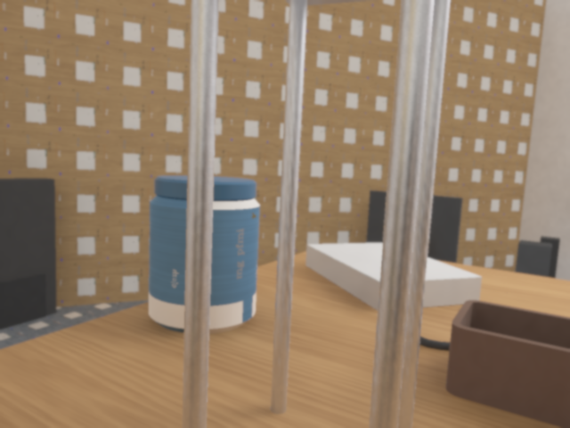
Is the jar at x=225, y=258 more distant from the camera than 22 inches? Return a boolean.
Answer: false
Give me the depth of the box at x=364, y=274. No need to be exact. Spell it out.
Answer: seventeen inches
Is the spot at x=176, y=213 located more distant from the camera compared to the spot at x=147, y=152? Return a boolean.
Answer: false
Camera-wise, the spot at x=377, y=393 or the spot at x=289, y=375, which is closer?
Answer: the spot at x=377, y=393
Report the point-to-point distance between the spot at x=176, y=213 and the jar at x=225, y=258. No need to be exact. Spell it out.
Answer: two inches
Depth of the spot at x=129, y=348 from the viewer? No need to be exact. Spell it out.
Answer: twelve inches
